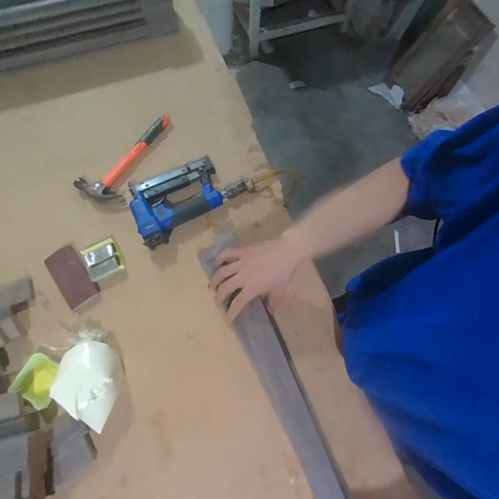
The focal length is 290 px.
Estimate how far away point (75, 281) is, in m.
0.536
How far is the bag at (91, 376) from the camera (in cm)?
46.7
